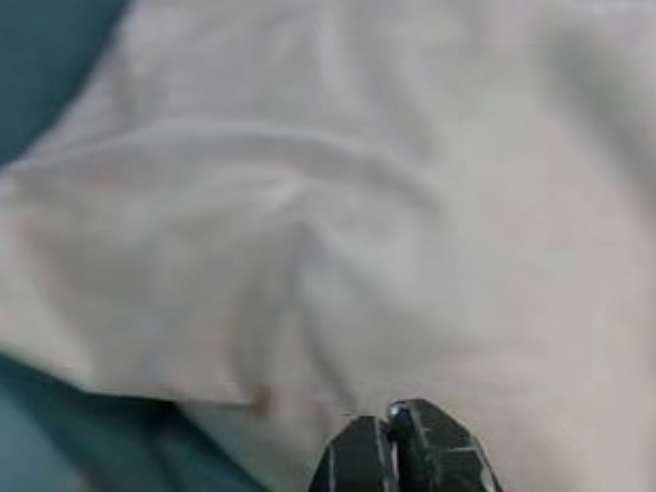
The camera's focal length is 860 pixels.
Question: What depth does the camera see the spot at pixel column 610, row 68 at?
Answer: Roughly 39.8 centimetres

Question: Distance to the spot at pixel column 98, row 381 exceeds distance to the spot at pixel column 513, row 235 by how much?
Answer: Roughly 9.5 centimetres

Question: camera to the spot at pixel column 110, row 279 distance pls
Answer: Roughly 41.4 centimetres

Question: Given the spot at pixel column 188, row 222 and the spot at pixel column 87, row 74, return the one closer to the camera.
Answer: The spot at pixel column 188, row 222

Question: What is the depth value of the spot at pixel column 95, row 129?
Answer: Roughly 43.3 centimetres

